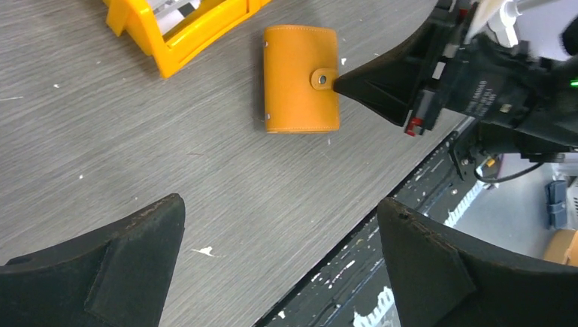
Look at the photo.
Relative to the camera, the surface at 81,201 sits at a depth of 25.6cm.
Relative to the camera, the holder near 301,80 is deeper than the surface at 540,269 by 25.9cm.
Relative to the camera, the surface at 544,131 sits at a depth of 24.4cm.
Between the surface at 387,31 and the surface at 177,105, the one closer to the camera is the surface at 177,105.
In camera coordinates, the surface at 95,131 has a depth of 26.2cm.
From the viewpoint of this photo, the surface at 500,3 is 21.3cm away.
